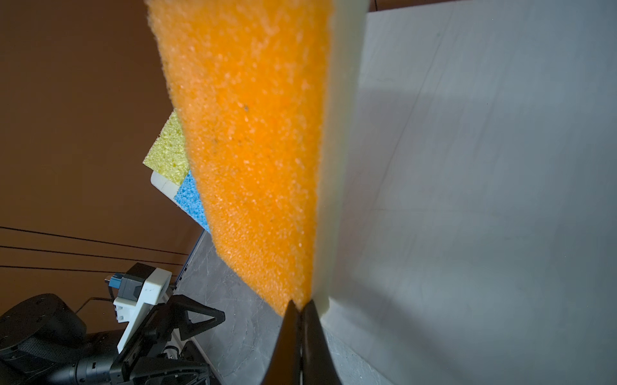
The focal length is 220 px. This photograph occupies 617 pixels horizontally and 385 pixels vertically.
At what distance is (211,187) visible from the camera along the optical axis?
0.107 meters

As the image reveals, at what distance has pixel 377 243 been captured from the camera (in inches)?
4.30

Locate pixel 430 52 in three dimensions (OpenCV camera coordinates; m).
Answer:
(0.079, -0.077, 0.133)

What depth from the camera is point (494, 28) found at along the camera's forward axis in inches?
4.70

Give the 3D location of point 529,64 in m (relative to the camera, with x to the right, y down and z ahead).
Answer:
(0.111, -0.055, 0.105)

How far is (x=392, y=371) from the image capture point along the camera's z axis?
89mm

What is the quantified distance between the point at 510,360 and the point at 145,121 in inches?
26.66

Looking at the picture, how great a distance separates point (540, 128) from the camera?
0.309ft

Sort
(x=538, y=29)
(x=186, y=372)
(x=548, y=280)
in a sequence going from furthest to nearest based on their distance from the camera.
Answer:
(x=186, y=372)
(x=538, y=29)
(x=548, y=280)

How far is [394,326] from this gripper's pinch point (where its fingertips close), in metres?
0.042

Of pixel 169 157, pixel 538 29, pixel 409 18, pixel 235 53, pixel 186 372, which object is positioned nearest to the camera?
pixel 235 53

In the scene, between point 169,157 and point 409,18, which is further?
point 169,157

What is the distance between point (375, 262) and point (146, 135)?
0.628 m

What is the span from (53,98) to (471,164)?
649 mm

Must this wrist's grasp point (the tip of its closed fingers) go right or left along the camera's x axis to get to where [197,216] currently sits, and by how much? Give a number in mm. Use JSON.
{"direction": "left", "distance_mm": 77}

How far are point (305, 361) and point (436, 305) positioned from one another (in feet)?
0.202

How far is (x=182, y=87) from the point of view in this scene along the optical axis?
0.271ft

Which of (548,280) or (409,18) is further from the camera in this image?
(409,18)

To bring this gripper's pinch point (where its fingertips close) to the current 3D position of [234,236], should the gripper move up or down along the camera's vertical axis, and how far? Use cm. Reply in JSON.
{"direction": "up", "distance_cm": 2.7}

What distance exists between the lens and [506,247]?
0.086 metres

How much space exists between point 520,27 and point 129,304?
410mm

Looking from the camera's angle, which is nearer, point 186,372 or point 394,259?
point 394,259

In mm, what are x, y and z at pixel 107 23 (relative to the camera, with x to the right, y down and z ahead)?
(-389, -307, 433)

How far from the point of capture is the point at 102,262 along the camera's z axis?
1.828ft

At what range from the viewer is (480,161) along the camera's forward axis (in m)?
0.100

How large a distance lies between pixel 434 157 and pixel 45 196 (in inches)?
26.77

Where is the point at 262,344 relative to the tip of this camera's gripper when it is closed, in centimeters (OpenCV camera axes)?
(-8.5, 27.4, 38.1)
